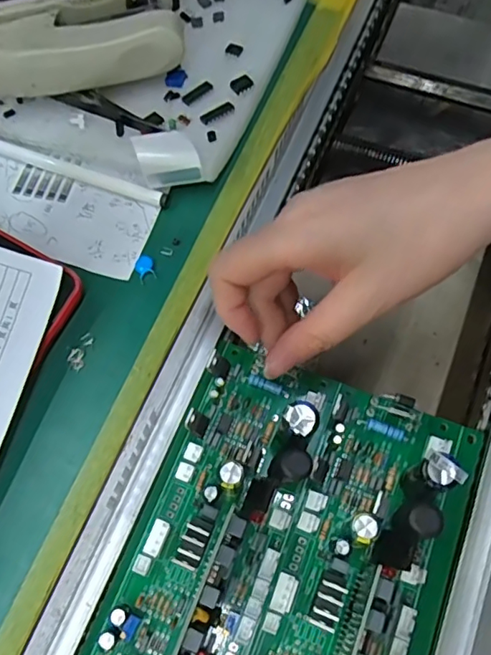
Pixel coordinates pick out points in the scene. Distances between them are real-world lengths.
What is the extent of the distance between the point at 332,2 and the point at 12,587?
1.236 feet

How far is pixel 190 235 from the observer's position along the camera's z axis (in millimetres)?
289

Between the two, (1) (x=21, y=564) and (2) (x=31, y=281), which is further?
(2) (x=31, y=281)

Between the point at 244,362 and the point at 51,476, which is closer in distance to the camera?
the point at 51,476

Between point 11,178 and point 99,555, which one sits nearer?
point 99,555

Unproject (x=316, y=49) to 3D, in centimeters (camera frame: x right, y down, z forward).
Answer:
(4.1, -16.4, 34.3)

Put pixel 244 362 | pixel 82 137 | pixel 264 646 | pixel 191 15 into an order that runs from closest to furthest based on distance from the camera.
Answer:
pixel 264 646 → pixel 244 362 → pixel 82 137 → pixel 191 15

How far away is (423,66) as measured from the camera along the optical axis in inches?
21.17

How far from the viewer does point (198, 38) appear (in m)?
0.34

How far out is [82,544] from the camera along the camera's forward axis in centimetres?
22.1

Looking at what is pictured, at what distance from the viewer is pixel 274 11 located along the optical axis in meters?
0.35

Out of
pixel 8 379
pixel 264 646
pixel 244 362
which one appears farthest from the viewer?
pixel 244 362

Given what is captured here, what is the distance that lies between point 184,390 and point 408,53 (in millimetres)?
429

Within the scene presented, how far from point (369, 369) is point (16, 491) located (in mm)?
238

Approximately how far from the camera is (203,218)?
0.29 meters

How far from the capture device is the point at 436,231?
0.22 meters

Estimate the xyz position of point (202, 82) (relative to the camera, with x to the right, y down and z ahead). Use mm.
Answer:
(-26, -139, 322)

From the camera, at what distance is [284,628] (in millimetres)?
218

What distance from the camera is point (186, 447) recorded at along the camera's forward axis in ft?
0.82

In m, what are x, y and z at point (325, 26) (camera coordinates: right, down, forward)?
(0.047, -0.180, 0.351)

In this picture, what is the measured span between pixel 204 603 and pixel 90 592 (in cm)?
5.7

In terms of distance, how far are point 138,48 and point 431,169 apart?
16.9cm

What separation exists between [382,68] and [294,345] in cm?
31.3
